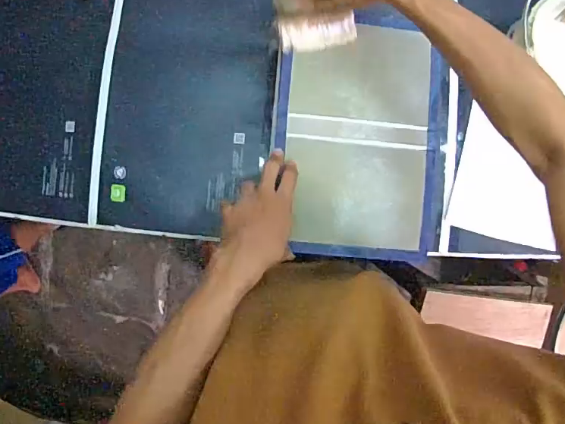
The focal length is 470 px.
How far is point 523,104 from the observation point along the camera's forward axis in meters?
0.35

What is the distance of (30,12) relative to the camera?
710 mm

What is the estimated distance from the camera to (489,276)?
164.8 centimetres

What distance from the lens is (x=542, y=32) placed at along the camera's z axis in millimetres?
583

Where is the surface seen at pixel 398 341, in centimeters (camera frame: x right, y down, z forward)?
(10.5, 12.0, 40.6)

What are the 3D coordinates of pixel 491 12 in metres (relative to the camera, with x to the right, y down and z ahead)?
(0.374, -0.347, 0.712)

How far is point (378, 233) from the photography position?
64.0cm

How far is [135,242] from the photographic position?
5.065 feet

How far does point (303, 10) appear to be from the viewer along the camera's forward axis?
521 mm

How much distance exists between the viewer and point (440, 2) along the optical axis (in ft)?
1.28

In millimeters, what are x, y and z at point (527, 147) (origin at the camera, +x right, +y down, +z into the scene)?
(212, -52, 359)

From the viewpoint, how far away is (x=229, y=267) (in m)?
0.47
